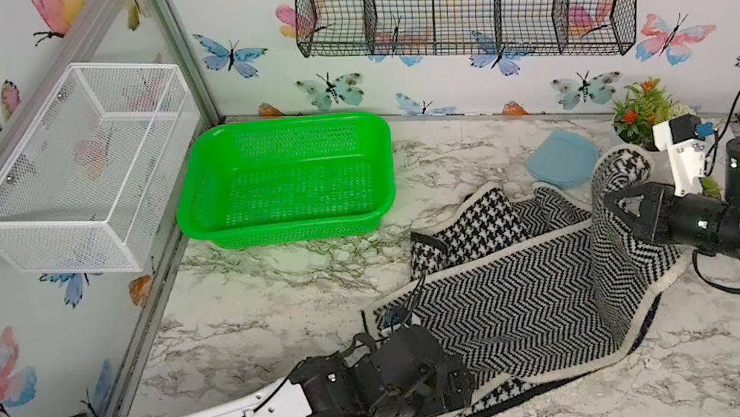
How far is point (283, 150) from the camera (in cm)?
120.4
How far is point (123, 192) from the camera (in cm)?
61.5
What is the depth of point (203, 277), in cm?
99.2
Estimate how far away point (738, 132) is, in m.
1.242
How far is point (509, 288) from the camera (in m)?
0.918
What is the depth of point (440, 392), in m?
0.703
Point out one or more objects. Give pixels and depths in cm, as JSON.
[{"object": "green plastic basket", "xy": [253, 182], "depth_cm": 112.3}, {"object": "white wire mesh basket", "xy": [99, 156], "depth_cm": 77.9}]
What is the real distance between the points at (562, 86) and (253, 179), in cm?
67.8
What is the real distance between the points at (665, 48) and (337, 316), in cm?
82.4
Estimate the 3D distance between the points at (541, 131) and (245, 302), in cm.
67.8
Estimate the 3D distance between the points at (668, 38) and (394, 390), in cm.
87.1
